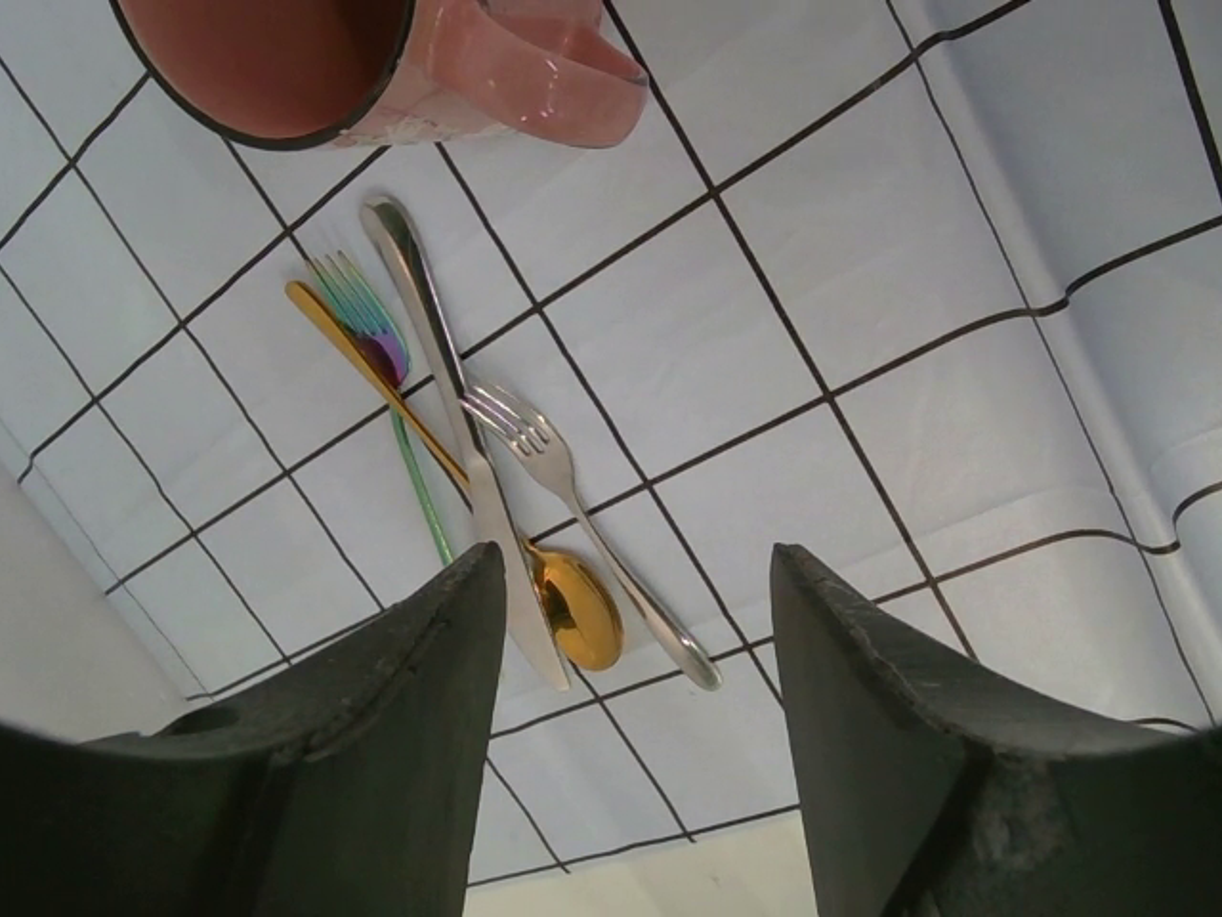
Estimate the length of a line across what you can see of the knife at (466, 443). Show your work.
Real span ≈ 22.8 cm
Edge pixels: (378, 198), (553, 687)
Span in the image = √((553 − 378)² + (687 − 198)²) = 519 px
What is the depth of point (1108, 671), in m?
0.303
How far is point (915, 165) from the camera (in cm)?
26.0
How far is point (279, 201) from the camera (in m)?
0.339
